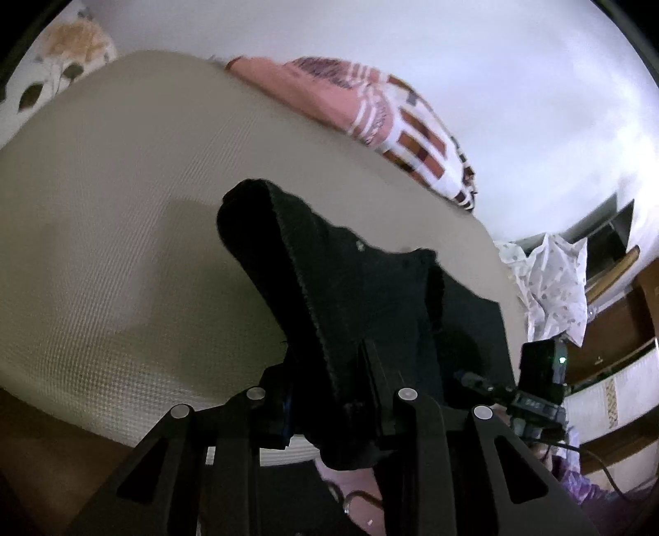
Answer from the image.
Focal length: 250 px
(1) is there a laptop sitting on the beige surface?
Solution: No, there's no laptop on it.
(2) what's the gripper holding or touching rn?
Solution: a black piece of fabric
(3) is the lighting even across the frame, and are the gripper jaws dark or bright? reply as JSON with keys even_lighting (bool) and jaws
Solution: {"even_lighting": false, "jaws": "dark"}
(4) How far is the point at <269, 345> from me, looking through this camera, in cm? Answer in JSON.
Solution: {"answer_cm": 17.9}
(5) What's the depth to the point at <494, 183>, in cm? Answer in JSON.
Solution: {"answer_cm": 75.2}
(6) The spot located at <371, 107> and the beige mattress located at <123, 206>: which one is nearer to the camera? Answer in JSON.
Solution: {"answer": "beige mattress"}
